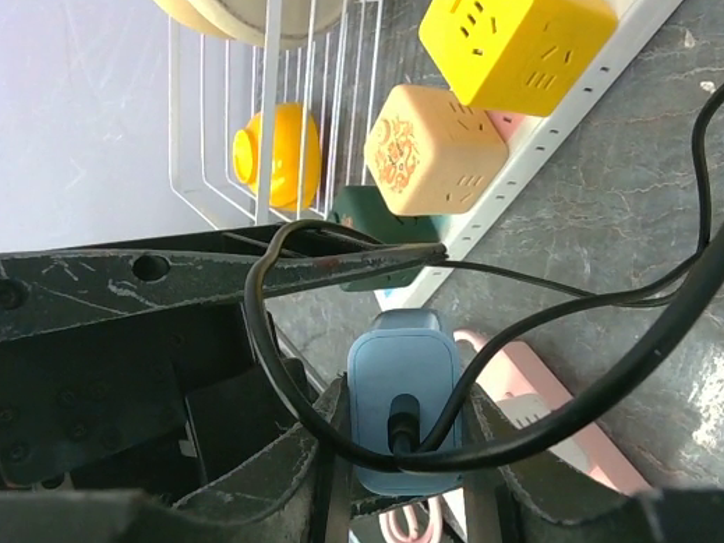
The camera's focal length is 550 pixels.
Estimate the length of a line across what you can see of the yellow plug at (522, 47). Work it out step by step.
Physical size ≈ 8.6 cm
Edges: (424, 47), (601, 47)
Size in pixels = 601 − 424 = 177 px
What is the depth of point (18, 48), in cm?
61.4
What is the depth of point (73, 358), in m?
0.151
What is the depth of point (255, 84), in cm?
72.0
